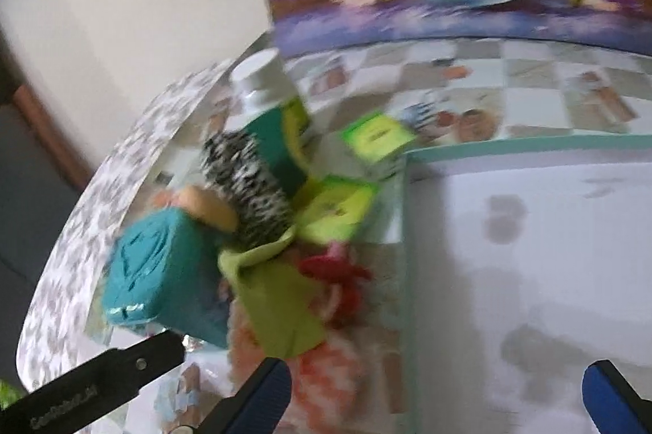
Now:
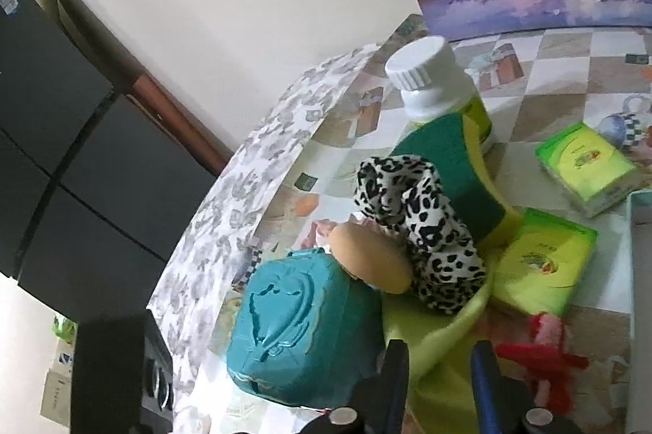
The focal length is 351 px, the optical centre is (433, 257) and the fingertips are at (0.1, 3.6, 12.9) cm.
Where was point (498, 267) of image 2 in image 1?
[303, 215]
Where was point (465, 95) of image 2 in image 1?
[289, 95]
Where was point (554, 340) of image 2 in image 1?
[340, 256]
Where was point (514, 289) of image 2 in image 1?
[313, 227]
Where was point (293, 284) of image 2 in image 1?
[153, 229]
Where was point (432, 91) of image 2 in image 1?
[262, 93]
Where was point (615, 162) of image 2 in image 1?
[400, 136]
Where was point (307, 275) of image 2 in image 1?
[163, 222]
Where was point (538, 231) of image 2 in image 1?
[334, 188]
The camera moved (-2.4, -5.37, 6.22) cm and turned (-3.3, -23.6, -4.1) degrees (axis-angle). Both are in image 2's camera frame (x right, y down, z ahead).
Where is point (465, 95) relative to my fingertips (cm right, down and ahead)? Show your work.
Match in image 1: (289, 95)
Lens distortion: too large to triangulate
Estimated depth ≈ 23.6 cm
Right of the camera ≈ 2.4 cm
Down from the camera ≈ -11.9 cm
Offset = (right, down, depth) − fingertips = (2.4, -11.9, 23.6) − (0.1, 3.6, 12.9) = (2.3, -15.5, 10.7) cm
If I closed now, would that point be between the fingertips? no
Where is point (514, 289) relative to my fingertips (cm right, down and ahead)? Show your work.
Match in image 1: (313, 227)
Lens distortion: small
Without the rotation = (313, 227) rotated by (3.3, 23.6, 4.1) degrees = (465, 205)
Parallax in y = 205 − 289 = -84 px
Pixels from centre = 205 − 257 = -52 px
Depth = (focal length × move down − pixels from centre × move ahead) / parallax = (351 × (-5.37) − (-52) × 6.22) / (-84) = (-1884.87 − (-323.44)) / (-84) = -1561.43 / (-84) = 18.6 cm
Right of the camera = (x − centre x) × depth / focal length = (514 − 433) × 18.6 / 351 = 4.3 cm
Down from the camera = (y − centre y) × depth / focal length = (289 − 257) × 18.6 / 351 = 1.7 cm
Offset = (right, down, depth) − fingertips = (4.3, 1.7, 18.6) − (0.1, 3.6, 12.9) = (4.2, -1.9, 5.7) cm
If I closed now, would that point be between the fingertips? no
